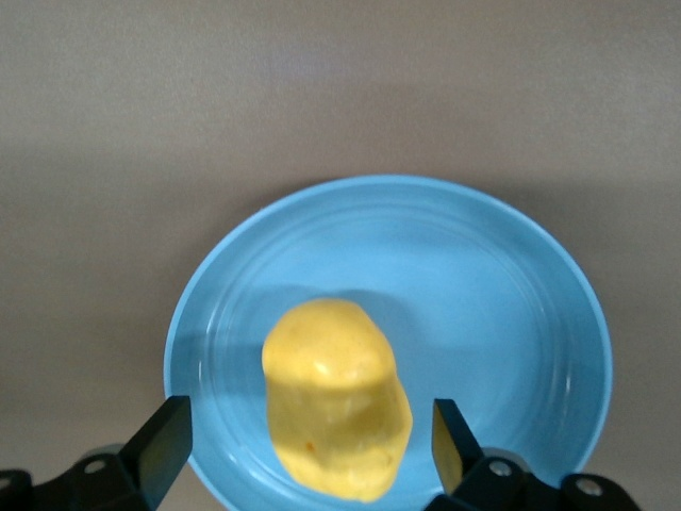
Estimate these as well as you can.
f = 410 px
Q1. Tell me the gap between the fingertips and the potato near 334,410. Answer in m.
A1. Around 0.013 metres

